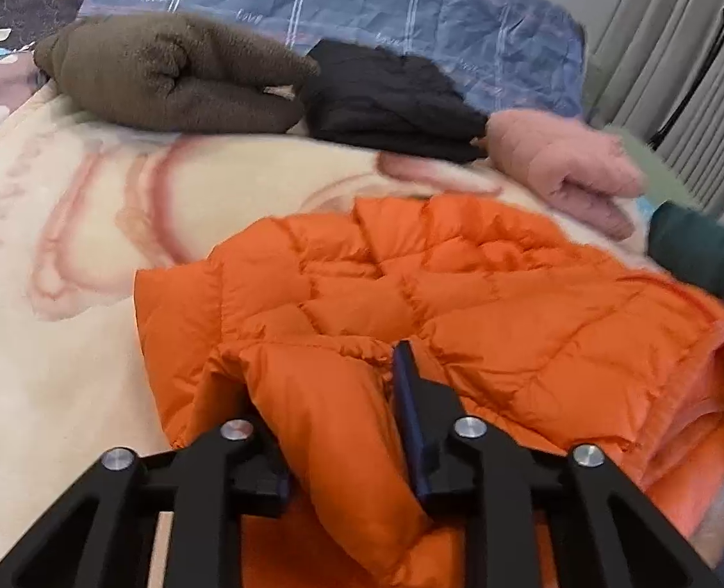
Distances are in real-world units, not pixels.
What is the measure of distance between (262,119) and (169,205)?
20.0cm

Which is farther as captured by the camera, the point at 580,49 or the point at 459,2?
the point at 580,49

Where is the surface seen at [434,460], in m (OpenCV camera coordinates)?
(0.015, 0.035, 0.077)

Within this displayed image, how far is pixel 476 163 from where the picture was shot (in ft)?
1.987

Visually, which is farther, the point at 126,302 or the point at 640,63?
the point at 640,63

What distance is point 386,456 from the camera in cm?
8.1

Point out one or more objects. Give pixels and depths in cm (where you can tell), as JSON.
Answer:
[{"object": "pink jacket", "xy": [564, 165], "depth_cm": 47.1}, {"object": "black jacket", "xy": [391, 101], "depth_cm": 45.8}, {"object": "brown fleece", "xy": [167, 75], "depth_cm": 29.8}, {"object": "orange quilted puffer jacket", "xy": [455, 300]}, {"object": "dark green garment", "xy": [705, 255]}]

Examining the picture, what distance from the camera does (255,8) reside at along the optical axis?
2.511ft

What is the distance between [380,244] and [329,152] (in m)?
0.245

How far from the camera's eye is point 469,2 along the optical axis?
0.912 meters

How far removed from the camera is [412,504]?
7.5cm

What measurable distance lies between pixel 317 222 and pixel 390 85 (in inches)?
14.83

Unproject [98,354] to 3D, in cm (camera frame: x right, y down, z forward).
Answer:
(-14.7, 3.7, 18.5)

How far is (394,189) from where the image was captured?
39.5 centimetres

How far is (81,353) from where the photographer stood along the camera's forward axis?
0.181 m

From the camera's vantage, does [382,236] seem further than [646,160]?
No

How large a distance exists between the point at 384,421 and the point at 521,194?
49.0cm

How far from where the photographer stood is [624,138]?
1.103 metres
